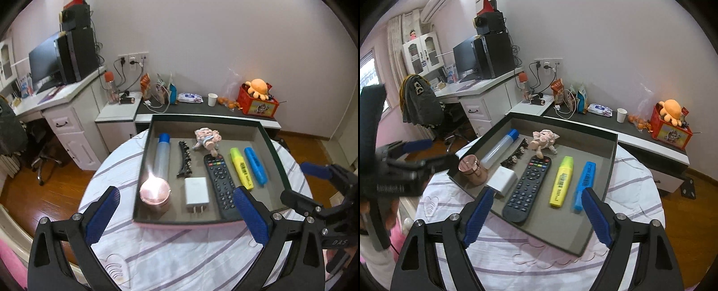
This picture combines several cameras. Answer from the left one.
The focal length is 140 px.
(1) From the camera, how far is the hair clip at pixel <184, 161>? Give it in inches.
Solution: 10.9 in
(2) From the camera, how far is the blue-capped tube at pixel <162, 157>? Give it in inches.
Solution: 10.7 in
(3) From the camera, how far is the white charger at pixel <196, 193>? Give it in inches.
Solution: 8.7 in
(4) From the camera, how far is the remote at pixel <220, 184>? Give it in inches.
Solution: 9.4 in
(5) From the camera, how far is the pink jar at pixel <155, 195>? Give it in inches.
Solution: 7.4 in
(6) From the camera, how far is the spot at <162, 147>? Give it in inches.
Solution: 11.2 in
